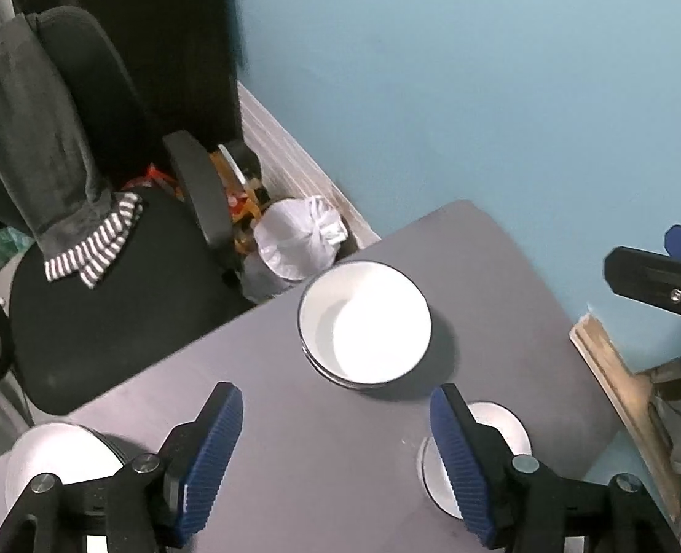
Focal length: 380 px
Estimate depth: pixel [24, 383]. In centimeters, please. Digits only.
50.8
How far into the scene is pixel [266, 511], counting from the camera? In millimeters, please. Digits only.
300
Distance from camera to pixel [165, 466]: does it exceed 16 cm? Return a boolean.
false
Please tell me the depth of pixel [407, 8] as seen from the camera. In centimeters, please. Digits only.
37.7
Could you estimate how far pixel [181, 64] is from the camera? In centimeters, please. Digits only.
80.7
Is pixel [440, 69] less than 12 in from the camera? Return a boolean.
false
